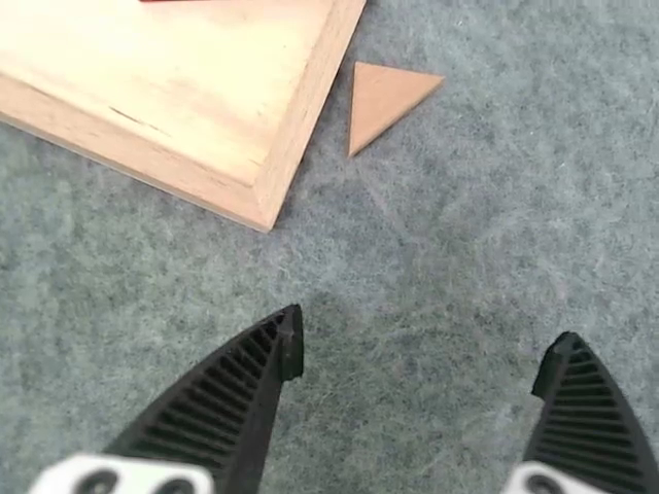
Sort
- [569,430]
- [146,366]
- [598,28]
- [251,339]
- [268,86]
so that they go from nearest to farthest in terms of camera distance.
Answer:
[569,430] < [251,339] < [146,366] < [268,86] < [598,28]

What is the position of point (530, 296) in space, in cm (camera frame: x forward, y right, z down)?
(18.6, 7.6, 2.0)

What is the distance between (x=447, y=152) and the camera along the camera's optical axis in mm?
183

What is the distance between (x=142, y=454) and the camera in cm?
7.7

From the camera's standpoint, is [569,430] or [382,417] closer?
[569,430]

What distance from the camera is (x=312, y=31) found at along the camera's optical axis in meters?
0.168

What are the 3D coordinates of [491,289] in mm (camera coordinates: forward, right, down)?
(181, 59, 16)

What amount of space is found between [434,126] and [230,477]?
0.146 m

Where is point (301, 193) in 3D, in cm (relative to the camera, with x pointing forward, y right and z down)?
(16.2, -1.4, -1.9)

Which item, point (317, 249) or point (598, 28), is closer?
point (317, 249)

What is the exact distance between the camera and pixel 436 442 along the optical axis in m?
0.165

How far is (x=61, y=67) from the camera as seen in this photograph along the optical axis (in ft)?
0.460

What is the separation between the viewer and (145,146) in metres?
0.143

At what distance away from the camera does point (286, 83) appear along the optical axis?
0.162m

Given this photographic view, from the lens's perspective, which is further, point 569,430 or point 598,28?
point 598,28

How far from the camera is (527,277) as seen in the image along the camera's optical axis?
0.612 ft

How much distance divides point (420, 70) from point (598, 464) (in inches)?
5.88

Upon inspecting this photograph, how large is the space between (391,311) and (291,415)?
0.049 meters

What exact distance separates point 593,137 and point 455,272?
0.308 ft

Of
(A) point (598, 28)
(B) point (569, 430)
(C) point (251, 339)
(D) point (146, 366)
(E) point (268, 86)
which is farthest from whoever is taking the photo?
(A) point (598, 28)

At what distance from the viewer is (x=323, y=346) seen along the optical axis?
158 millimetres

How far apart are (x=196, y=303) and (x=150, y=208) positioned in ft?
0.108

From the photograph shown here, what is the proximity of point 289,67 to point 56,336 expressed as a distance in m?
0.113
